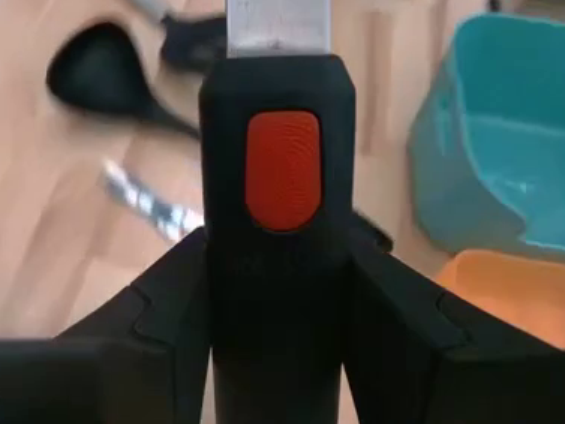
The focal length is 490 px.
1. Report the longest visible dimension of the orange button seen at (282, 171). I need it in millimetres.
roughly 21 millimetres
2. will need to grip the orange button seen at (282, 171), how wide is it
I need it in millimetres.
roughly 13 millimetres
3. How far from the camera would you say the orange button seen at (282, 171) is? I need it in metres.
roughly 0.08 metres
